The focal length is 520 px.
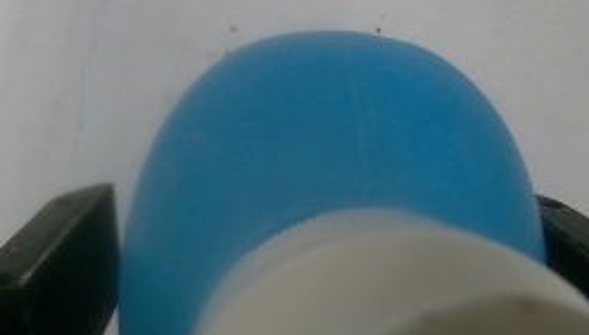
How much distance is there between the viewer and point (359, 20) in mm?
218

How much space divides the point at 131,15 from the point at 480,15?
14.3cm

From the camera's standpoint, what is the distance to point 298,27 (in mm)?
216

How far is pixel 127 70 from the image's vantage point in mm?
210

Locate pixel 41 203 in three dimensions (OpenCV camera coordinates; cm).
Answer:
(-10.8, 1.5, 21.0)

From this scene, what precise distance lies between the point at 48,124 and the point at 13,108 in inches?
0.64

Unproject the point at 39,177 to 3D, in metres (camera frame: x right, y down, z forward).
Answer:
(-0.108, 0.004, 0.210)

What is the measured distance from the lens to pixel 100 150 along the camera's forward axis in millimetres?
211

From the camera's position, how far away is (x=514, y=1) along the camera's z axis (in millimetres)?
224

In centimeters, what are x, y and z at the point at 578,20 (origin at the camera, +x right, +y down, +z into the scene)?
(11.6, -6.0, 22.7)

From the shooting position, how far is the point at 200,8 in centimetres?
21.2

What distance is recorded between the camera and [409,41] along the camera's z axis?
0.220 m

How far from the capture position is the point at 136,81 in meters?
0.211

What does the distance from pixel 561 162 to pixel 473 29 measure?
69mm

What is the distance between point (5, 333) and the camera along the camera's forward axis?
67mm

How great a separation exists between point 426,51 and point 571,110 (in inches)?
2.69

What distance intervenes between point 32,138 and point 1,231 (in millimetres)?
43

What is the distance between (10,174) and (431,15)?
0.615ft
